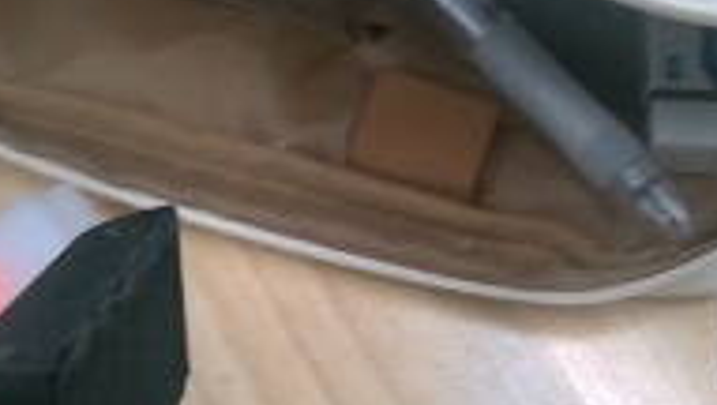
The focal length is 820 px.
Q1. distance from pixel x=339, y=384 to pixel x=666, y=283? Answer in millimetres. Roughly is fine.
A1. Roughly 64 millimeters

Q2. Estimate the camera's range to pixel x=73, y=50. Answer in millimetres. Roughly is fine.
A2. Roughly 185 millimeters

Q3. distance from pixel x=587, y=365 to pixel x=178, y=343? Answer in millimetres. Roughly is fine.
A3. Roughly 86 millimeters

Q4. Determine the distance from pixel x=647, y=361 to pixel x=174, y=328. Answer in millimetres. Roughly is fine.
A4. Roughly 96 millimeters

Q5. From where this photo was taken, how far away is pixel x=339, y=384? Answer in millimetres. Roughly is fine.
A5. Roughly 153 millimeters

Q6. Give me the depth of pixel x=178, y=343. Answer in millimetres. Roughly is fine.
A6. Roughly 93 millimeters

